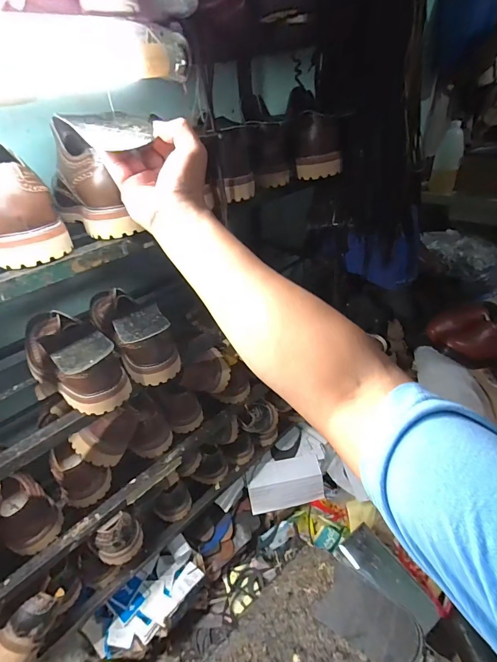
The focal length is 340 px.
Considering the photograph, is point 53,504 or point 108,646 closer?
point 53,504

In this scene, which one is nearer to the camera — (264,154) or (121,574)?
(264,154)

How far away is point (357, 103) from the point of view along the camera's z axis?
0.593 meters

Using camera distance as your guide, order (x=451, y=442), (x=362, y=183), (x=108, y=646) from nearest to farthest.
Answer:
(x=451, y=442), (x=362, y=183), (x=108, y=646)

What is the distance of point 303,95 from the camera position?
64.2 centimetres

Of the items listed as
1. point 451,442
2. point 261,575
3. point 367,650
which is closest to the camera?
point 451,442

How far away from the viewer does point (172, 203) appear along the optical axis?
33.1 cm

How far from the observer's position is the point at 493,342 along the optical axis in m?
0.940

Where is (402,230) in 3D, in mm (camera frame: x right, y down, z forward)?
(333, -217, 737)

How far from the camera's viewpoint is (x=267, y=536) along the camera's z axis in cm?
100.2

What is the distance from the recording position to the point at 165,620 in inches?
30.14

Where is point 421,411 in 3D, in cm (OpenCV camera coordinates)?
(11.3, 5.3, 22.4)

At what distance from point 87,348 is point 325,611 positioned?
50.6 cm

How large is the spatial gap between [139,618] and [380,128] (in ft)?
3.690

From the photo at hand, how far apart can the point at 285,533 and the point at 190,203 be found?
0.993m

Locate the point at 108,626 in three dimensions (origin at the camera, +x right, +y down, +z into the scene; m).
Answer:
(-0.316, 0.668, 0.772)

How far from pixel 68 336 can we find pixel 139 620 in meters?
0.694

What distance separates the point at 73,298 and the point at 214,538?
0.728m

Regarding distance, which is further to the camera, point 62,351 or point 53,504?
point 53,504

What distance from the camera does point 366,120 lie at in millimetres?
594

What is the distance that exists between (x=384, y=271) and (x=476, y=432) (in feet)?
2.032

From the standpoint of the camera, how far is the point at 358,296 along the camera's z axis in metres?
0.925

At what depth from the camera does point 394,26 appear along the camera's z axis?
50.5 centimetres
